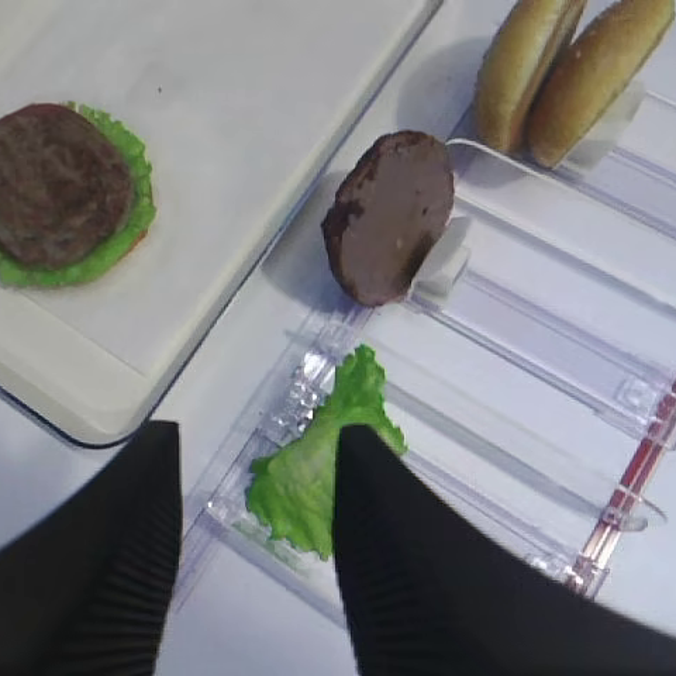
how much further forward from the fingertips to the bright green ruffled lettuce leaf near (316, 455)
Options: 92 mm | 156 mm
156 mm
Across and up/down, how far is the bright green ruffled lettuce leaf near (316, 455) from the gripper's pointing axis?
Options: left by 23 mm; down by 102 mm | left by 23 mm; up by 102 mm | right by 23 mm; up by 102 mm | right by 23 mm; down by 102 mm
right by 23 mm; down by 102 mm
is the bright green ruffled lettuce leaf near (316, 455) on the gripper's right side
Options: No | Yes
Yes
